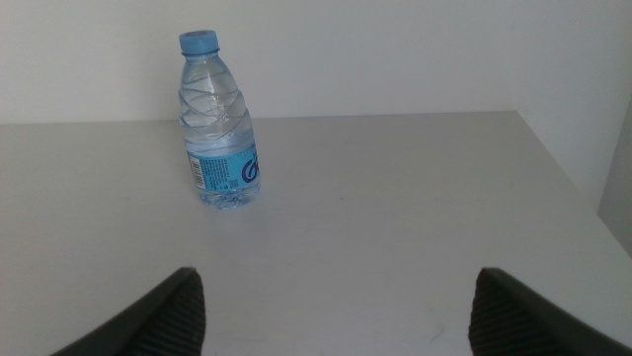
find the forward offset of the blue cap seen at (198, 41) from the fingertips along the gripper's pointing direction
280 millimetres.

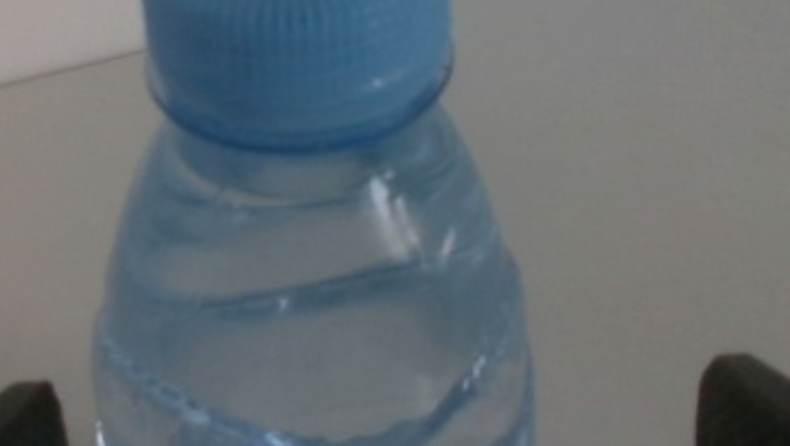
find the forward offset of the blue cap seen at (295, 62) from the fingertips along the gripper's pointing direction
248 millimetres.

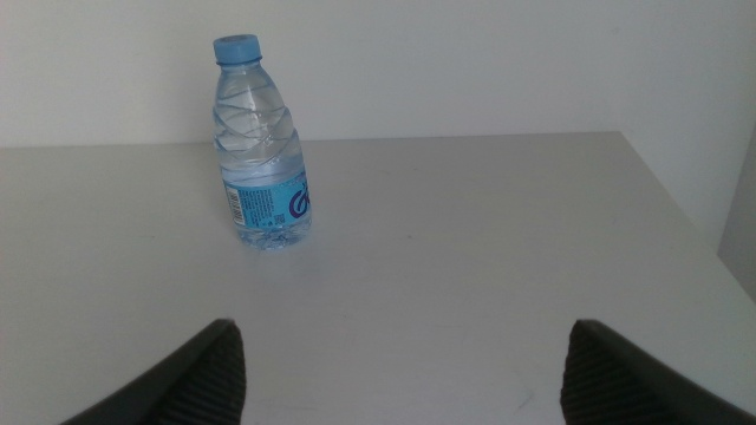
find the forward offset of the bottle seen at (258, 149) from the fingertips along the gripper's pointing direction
275 millimetres.

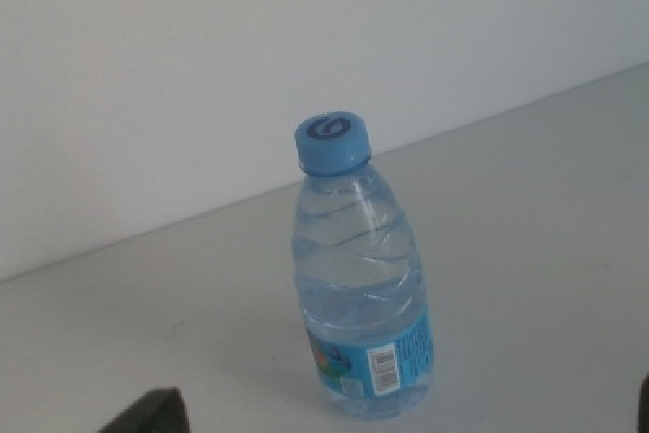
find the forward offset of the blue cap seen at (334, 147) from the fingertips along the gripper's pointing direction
211 millimetres.

